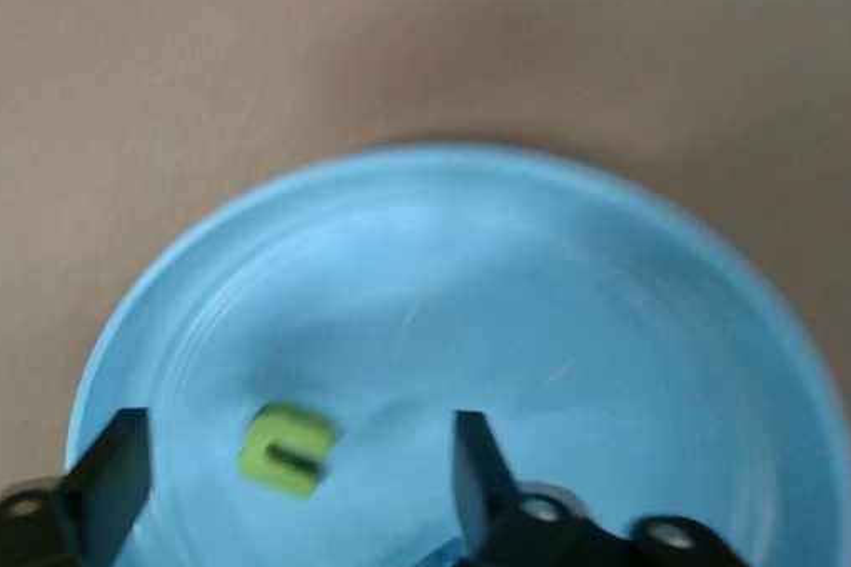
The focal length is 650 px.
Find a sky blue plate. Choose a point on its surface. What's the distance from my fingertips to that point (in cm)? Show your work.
Where the fingertips would meet: at (300, 458), depth ~ 16.4 cm
Sky blue plate: at (396, 289), depth ~ 17.9 cm
Ahead = object depth - fingertip depth = 17.9 - 16.4 = 1.5 cm
Right of the fingertips ~ 2.6 cm
Down from the fingertips ~ -4.1 cm
Distance = sqrt(ahead**2 + right**2 + down**2) = sqrt(1.5**2 + 2.6**2 + (-4.1)**2) = 5.1 cm
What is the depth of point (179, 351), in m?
0.186
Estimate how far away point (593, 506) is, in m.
0.182
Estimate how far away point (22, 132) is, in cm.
18.9
